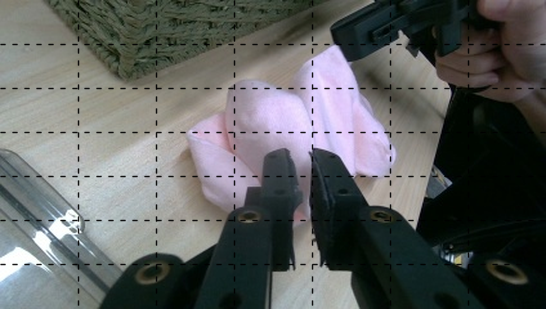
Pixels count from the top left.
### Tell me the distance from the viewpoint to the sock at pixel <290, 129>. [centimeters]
Around 11.4 cm.

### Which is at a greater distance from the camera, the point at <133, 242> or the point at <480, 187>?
That would be the point at <480, 187>.

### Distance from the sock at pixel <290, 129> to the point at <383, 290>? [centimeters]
My estimate is 6.8 cm.

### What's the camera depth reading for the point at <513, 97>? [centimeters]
23.2 cm.

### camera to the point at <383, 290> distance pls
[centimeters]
Approximately 6.1 cm.

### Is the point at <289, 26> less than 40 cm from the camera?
yes

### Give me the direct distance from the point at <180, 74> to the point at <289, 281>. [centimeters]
Roughly 13.0 cm in a straight line.

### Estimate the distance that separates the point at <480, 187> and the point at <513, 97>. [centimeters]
My estimate is 17.5 cm.

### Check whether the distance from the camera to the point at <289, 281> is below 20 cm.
yes

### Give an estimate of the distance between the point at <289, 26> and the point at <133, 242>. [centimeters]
Roughly 21.3 cm.

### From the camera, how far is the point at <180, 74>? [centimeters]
16.4 cm.

